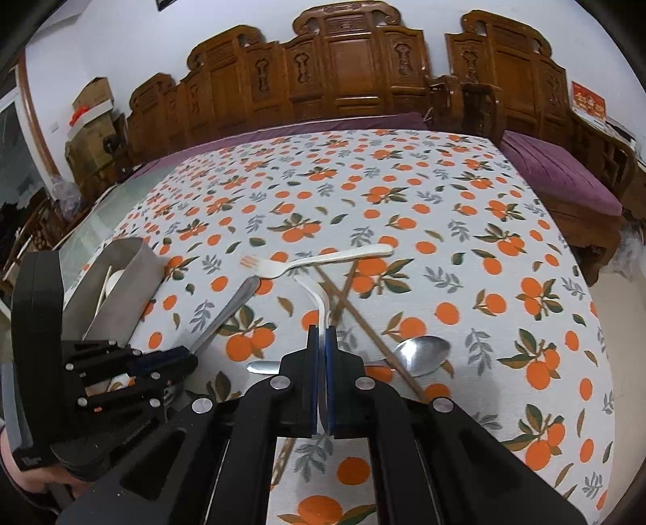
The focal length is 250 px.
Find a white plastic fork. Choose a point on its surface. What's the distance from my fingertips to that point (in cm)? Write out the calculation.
Where the fingertips would meet: at (323, 341), depth ≈ 12.9 cm
White plastic fork: at (267, 268), depth ≈ 24.8 cm
Ahead = object depth − fingertip depth = 24.8 − 12.9 = 11.9 cm
Right of the fingertips ≈ -5.5 cm
Down from the fingertips ≈ -4.1 cm
Straight-line distance = √(ahead² + right² + down²) = √(11.9² + (-5.5)² + (-4.1)²) = 13.7 cm
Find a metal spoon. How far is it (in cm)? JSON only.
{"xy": [422, 354], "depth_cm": 16.2}
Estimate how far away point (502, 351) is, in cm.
14.8
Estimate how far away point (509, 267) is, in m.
0.196
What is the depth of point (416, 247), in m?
0.234
